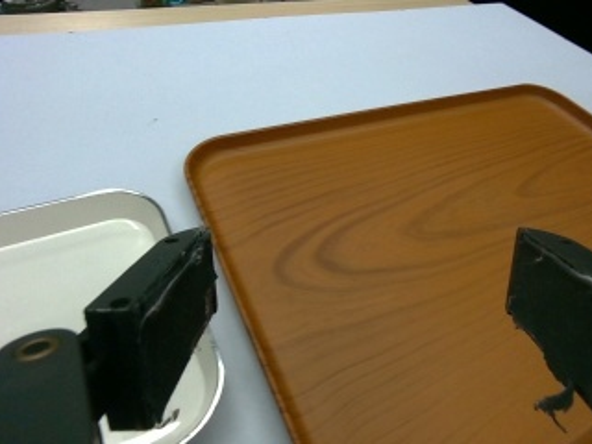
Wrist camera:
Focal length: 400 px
### Estimate depth: the dish at <41, 250>.
~21.7 cm

### Compare the depth of the surface at <150, 404> and the tray at <457, 213>; which is closer to the camera?
The surface at <150, 404>

### Depth reading at the surface at <139, 60>?
~35.0 cm

### How far into the scene is the surface at <152, 319>, counting from the camera?
~6.9 cm

### Estimate the camera's range to the surface at <265, 296>.
~20.9 cm

### Quick one: depth of the surface at <400, 269>?
~22.8 cm

